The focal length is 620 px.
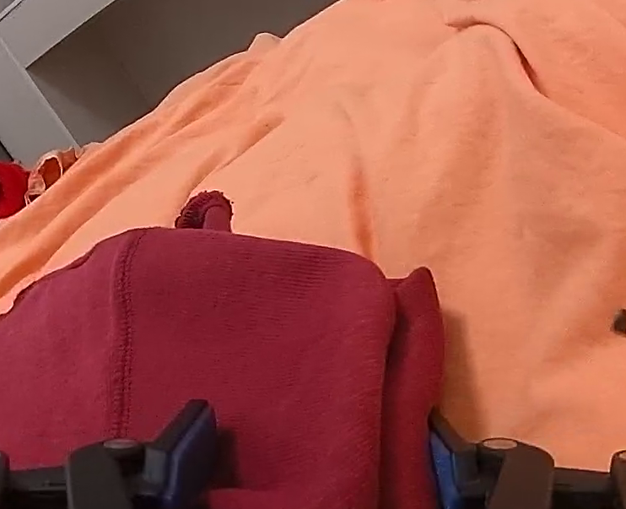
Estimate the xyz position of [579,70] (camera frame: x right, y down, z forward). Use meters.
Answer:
(0.094, -0.065, 0.200)

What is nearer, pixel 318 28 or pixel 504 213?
pixel 504 213

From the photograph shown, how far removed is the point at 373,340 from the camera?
13.8 centimetres

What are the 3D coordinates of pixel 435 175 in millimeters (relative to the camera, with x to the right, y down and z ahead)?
(44, -28, 220)

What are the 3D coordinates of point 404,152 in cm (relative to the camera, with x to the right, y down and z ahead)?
(3.5, -4.0, 23.8)

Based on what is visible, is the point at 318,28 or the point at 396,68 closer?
the point at 396,68

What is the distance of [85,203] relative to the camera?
1.604 ft

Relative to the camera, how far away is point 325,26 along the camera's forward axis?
20.50 inches

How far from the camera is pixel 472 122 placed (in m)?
0.222

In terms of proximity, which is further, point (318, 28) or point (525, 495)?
point (318, 28)

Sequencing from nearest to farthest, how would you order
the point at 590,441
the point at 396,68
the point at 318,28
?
1. the point at 590,441
2. the point at 396,68
3. the point at 318,28

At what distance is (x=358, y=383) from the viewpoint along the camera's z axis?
129 millimetres

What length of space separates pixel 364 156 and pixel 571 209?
0.331 feet

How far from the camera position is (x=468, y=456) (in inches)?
4.06

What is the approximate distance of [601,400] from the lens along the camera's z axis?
0.443 feet

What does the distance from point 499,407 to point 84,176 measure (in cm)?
53.0

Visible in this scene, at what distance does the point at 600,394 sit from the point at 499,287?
0.053 m

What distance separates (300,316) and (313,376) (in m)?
0.019

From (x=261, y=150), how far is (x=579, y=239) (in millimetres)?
221

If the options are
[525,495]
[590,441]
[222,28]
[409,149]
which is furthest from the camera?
[222,28]

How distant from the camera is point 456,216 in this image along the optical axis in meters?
0.207

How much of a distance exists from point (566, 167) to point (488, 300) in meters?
0.049

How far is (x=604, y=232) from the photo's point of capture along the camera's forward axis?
6.65 inches
